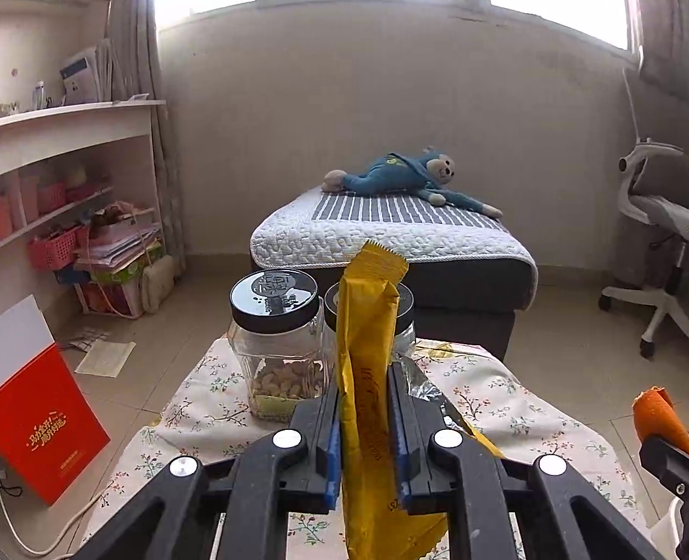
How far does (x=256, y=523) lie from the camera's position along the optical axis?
49 millimetres

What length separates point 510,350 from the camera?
0.886 metres

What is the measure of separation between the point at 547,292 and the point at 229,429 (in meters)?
1.265

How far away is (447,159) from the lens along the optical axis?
0.863 metres

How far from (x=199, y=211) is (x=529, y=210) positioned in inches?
50.25

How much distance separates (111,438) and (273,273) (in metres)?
0.646

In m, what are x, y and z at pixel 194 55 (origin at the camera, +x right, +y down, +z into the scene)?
(-0.575, -0.837, 0.971)

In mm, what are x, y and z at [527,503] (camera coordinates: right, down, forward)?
(41, 51, 57)

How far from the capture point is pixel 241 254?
1.299m

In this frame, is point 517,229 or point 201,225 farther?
point 201,225

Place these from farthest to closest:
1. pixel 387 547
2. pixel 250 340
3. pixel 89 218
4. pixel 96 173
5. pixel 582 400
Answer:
pixel 96 173 > pixel 89 218 > pixel 582 400 > pixel 250 340 > pixel 387 547

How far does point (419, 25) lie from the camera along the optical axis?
2.907 feet

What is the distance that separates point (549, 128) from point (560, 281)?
0.638m

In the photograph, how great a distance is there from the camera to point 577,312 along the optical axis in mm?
1041

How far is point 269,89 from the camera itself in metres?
1.025

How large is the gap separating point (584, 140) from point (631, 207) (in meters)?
0.313

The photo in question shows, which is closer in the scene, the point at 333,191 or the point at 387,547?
the point at 387,547

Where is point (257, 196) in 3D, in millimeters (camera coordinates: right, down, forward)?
(-322, -309, 1201)

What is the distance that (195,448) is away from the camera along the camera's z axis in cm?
33.1

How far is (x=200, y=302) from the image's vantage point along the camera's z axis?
1141 mm

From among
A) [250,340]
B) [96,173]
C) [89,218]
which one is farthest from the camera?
[96,173]

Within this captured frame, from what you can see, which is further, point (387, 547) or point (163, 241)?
point (163, 241)

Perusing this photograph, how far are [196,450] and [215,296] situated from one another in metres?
0.910
